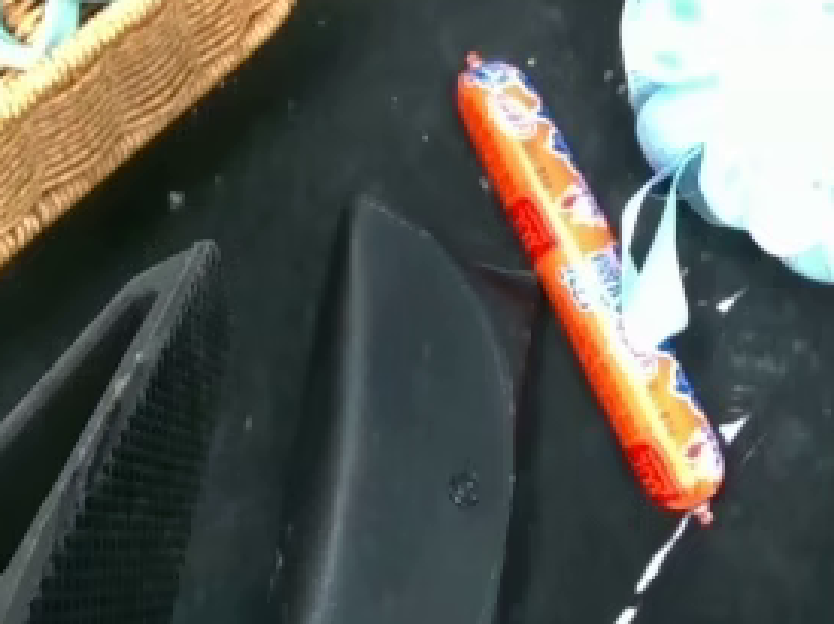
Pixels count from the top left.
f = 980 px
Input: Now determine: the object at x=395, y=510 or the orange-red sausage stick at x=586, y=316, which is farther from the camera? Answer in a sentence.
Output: Of the two, the object at x=395, y=510 and the orange-red sausage stick at x=586, y=316, the farther is the orange-red sausage stick.
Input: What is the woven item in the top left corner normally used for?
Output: Holding or carrying things
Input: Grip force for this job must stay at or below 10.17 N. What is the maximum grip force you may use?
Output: 10.17 N
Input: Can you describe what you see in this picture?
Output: Your black gripper jaws are over a dark surface with an orange-red wrapped sausage stick, part of a woven basket, and a puffy pale blue and white object with a ribbon.
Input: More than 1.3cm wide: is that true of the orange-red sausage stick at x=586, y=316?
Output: Yes.
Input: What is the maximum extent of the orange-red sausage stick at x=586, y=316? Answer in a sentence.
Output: The actual length of the orange-red sausage stick at x=586, y=316 is close to 17.1cm.
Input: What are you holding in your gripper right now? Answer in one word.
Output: Nothing
